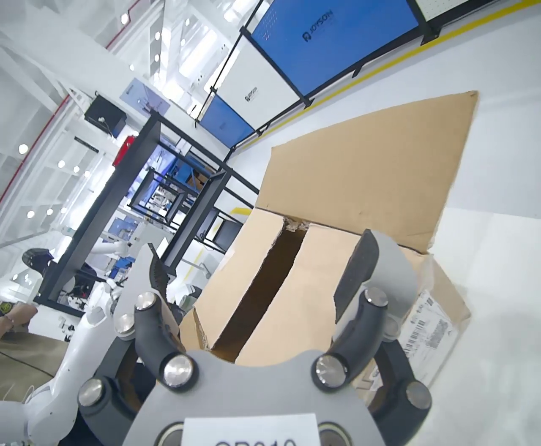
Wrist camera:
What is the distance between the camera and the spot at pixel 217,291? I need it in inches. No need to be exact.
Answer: 14 in
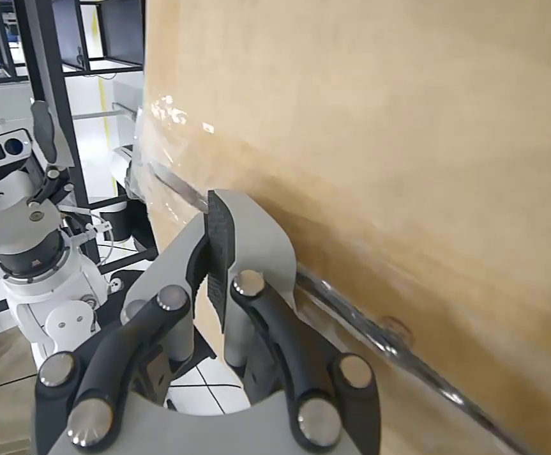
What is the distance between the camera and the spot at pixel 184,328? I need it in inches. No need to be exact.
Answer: 3 in
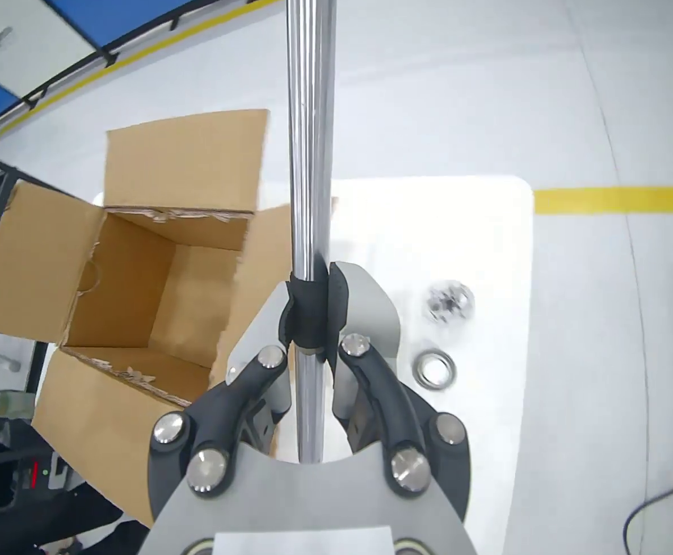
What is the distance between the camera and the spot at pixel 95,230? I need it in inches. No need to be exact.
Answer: 16 in
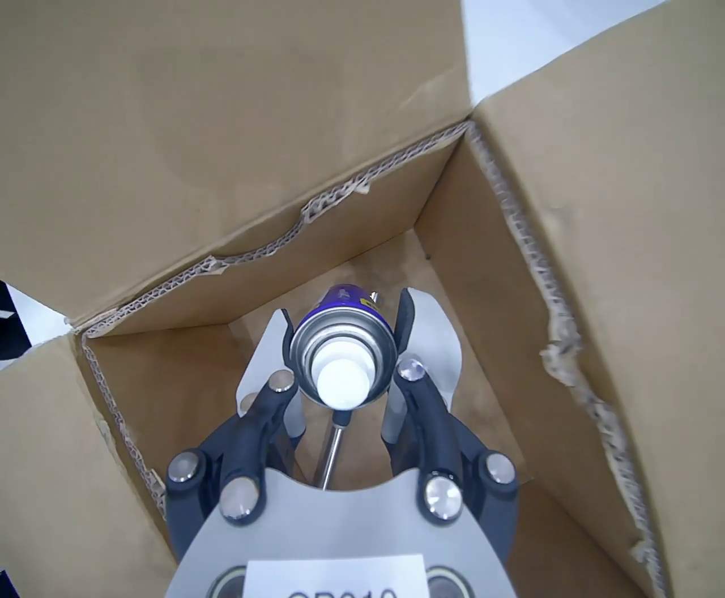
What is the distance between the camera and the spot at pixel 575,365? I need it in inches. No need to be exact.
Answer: 5 in
